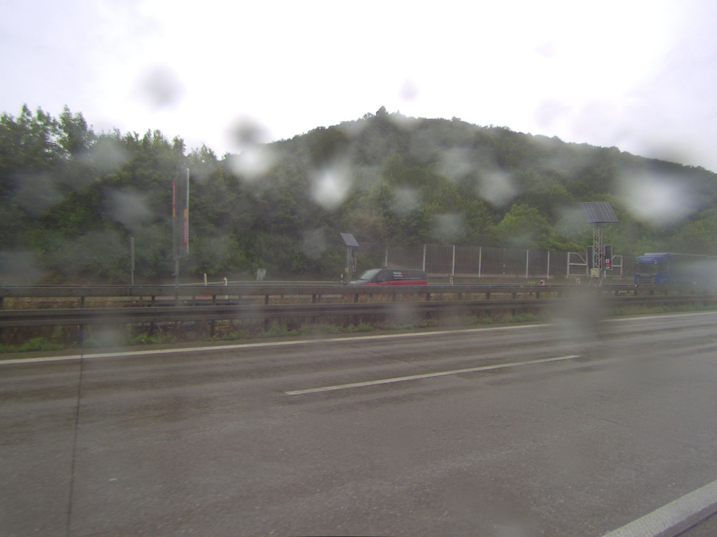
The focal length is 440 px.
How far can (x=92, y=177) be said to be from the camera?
30035 millimetres

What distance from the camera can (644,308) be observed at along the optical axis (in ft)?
63.3

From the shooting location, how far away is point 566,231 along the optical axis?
261 feet

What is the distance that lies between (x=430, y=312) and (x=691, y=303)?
51.5ft

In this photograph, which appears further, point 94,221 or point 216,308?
point 94,221

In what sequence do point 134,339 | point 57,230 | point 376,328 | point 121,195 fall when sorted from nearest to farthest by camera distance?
point 134,339 < point 376,328 < point 57,230 < point 121,195

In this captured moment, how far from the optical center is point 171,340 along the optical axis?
362 inches

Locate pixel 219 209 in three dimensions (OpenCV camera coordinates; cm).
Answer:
(-1170, -478, 3675)

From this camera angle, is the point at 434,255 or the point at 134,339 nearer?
the point at 134,339

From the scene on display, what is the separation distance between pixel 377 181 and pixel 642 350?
1562 inches

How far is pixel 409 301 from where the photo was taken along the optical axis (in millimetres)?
13042

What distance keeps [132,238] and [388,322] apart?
25.9m

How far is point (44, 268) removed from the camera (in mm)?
28457

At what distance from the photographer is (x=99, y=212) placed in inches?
1242

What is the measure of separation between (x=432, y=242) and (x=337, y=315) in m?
35.6

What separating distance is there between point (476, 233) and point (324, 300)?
136 ft

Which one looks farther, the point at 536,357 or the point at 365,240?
the point at 365,240

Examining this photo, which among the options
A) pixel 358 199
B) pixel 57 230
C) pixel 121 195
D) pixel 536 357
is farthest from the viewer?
pixel 358 199

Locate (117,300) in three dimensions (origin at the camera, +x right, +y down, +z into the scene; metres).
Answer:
(-5.34, 0.69, 9.58)

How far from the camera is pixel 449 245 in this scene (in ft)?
158

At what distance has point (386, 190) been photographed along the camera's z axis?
4646cm

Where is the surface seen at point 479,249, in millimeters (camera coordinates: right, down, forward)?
(13651, -2046, 50507)

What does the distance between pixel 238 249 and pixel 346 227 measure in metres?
13.1
